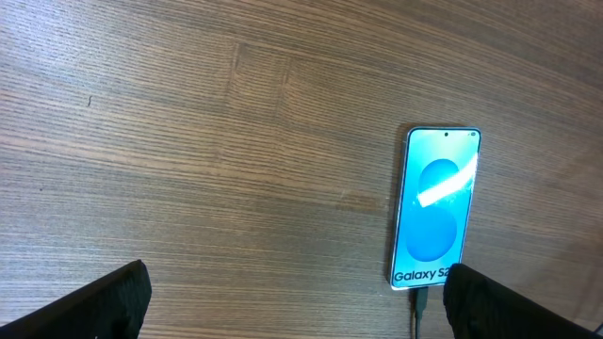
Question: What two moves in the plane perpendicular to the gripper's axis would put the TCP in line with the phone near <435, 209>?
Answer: right by 11.6 centimetres, down by 7.5 centimetres

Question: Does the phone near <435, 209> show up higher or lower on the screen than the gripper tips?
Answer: higher

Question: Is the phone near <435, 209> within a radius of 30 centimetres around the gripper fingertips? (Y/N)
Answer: Y

